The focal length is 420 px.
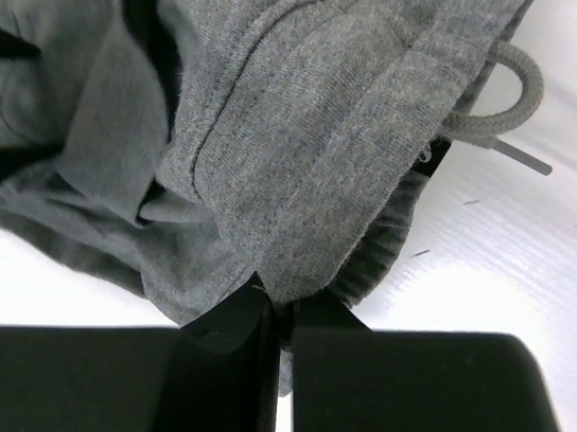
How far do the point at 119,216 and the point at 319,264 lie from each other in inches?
7.04

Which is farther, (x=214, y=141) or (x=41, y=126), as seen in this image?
(x=41, y=126)

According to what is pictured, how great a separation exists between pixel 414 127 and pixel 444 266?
0.423 ft

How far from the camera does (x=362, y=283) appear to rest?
14.2cm

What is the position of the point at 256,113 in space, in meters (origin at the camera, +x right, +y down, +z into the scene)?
(-0.009, -0.028, 0.113)

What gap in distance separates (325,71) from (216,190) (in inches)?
1.75

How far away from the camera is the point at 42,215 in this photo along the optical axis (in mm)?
262

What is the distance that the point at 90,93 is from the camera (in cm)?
21.4

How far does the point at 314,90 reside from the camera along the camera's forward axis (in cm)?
10.5

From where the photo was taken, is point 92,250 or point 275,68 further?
point 92,250

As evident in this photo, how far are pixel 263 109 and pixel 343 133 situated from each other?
24mm

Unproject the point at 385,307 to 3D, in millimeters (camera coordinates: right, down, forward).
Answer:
(53, 50, 227)

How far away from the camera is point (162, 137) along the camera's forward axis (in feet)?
0.63

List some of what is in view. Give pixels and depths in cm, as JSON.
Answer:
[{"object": "shorts", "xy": [310, 142], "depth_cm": 10.6}, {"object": "drawstring", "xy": [534, 88], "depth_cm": 11.9}]

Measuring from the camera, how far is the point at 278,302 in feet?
0.32

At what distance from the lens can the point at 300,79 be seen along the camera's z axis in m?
0.11

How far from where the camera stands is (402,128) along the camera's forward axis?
9.9cm
